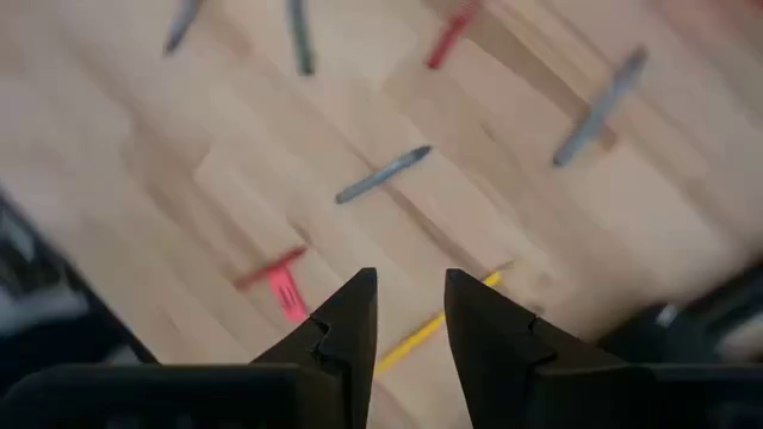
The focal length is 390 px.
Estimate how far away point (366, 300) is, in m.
0.08
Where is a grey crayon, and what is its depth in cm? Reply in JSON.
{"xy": [417, 154], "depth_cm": 29.9}
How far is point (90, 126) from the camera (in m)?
0.39
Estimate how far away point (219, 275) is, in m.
0.38
